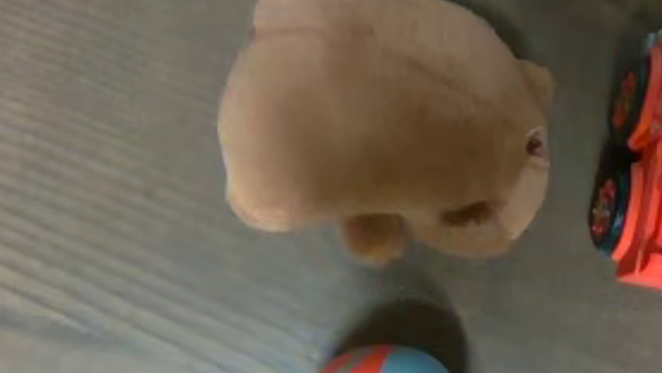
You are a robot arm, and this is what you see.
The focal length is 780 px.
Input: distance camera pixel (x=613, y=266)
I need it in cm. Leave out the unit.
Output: 28.9
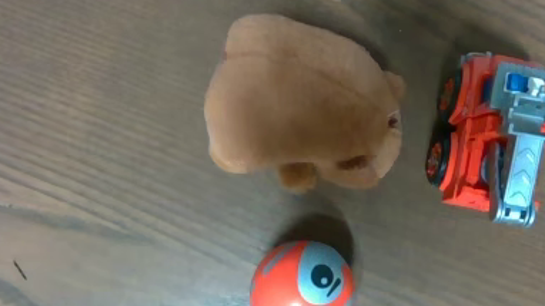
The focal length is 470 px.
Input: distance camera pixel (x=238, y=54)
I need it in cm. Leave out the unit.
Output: 23.1
